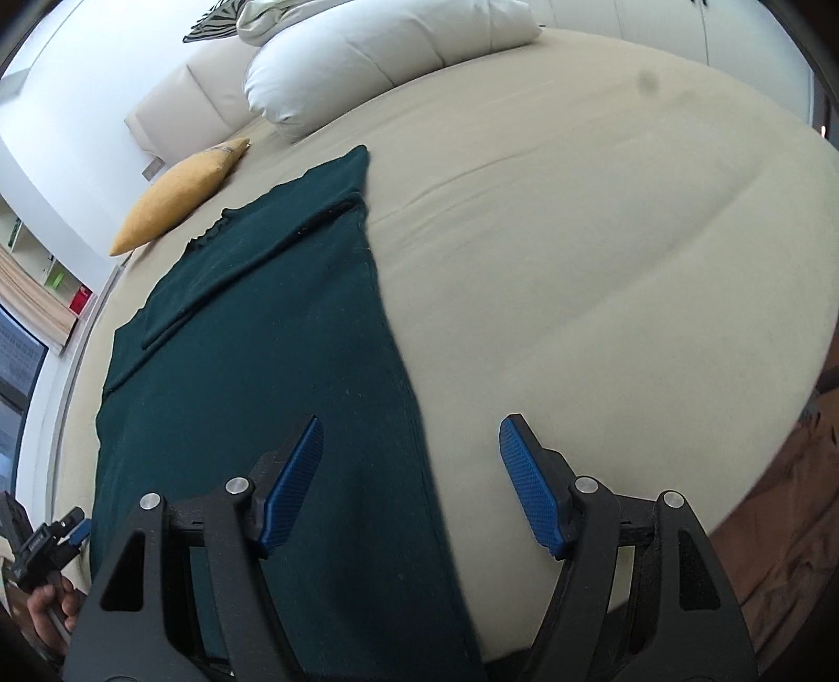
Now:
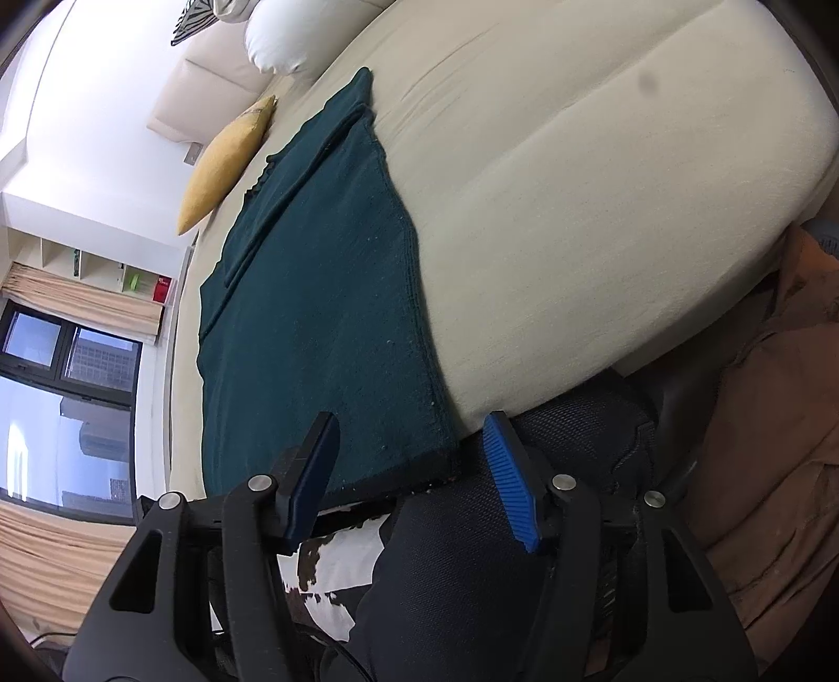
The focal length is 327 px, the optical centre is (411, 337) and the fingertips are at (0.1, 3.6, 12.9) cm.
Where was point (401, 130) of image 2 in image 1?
[405, 247]
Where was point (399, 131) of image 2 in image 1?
[402, 248]
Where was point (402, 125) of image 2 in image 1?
[407, 241]
